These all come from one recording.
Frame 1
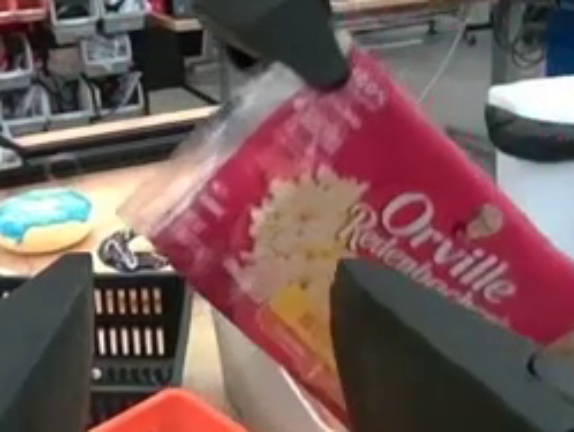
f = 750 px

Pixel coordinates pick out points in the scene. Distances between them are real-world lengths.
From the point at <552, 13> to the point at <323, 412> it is 3.09 meters.
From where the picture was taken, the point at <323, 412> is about 0.27 meters away.
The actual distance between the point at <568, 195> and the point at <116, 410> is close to 1.60 meters.
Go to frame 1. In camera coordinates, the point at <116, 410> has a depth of 0.33 meters.
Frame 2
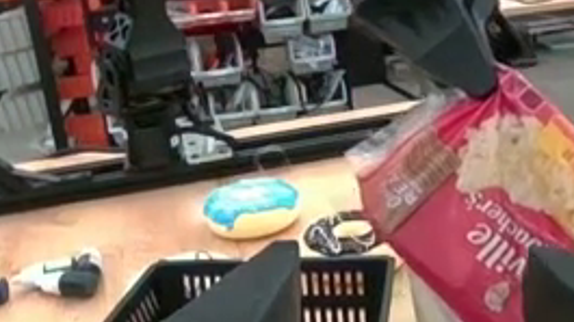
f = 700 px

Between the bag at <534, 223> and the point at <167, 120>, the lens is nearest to the bag at <534, 223>.
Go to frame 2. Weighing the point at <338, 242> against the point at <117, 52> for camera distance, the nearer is the point at <338, 242>.
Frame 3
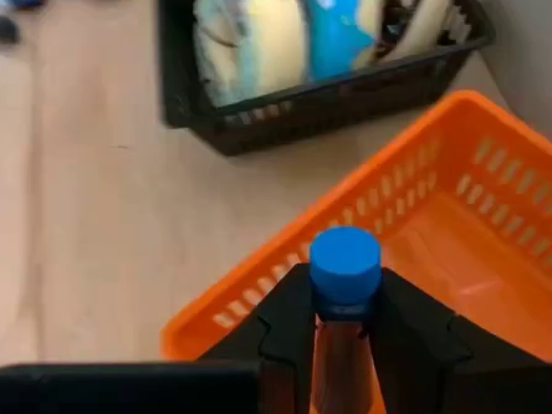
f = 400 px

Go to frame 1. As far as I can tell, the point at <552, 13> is 3.07 meters from the camera.
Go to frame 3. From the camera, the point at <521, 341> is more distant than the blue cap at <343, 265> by 0.07 meters.
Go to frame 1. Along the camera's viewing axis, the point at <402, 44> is 4.46 meters out.
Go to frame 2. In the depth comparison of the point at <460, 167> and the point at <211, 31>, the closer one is the point at <460, 167>.
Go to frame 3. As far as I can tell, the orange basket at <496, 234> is 0.18 meters from the camera.
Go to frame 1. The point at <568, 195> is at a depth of 1.77 meters.
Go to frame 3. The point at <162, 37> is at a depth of 0.21 meters.
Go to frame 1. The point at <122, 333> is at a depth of 0.41 meters.
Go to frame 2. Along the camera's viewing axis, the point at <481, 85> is 0.30 meters out.
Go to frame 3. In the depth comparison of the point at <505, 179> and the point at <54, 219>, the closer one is the point at <505, 179>.
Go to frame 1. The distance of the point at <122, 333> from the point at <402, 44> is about 4.24 meters.
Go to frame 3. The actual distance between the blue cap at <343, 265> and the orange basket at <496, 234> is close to 0.13 meters.
